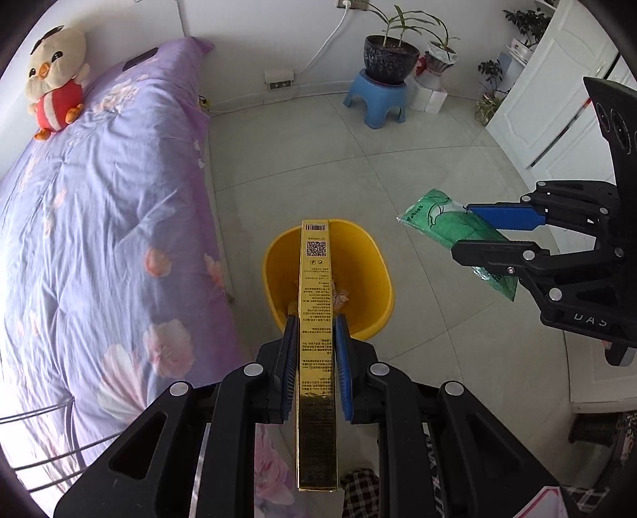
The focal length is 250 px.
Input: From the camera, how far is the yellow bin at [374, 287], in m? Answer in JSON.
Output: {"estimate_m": 0.478}
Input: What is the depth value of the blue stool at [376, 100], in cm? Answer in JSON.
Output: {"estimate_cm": 92.7}
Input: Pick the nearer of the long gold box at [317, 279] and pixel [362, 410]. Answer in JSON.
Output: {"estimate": "pixel [362, 410]"}
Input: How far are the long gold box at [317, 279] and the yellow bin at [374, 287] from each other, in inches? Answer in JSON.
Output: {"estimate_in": 14.5}
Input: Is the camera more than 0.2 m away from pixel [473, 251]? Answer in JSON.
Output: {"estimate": false}
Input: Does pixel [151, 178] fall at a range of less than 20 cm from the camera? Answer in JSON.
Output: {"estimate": false}
